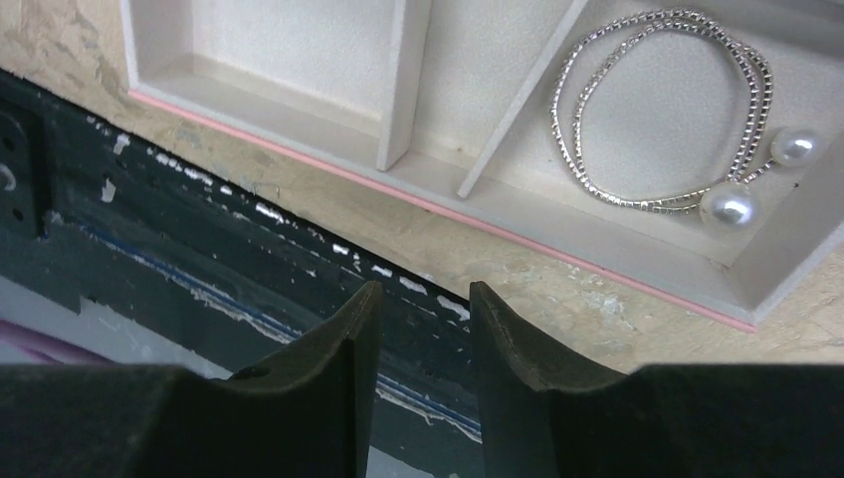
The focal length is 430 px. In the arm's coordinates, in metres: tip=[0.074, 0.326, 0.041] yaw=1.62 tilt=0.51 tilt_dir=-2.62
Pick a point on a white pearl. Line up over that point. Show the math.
White pearl: pixel (731, 206)
Where the gripper would land: (447, 248)
Offset right in the picture ≈ 0.093 m
Offset up in the picture ≈ 0.032 m
Picture right, in the arm's axes = (cos(yaw), sin(yaw)) = (cos(1.62), sin(1.62)) = (-0.049, 0.999)
Picture up, in the arm's axes = (-sin(yaw), cos(yaw)) = (-0.999, -0.049)
Move = offset right × picture right + offset up × picture up = 0.093 × (-0.049, 0.999) + 0.032 × (-0.999, -0.049) = (-0.037, 0.091) m
New position = tip + move = (0.074, 0.326) + (-0.037, 0.091) = (0.037, 0.417) m
Length of the move = √((-0.037)² + 0.091²) = 0.098 m
Already lined up (within 0.02 m)? 0.098 ≥ 0.02, so no
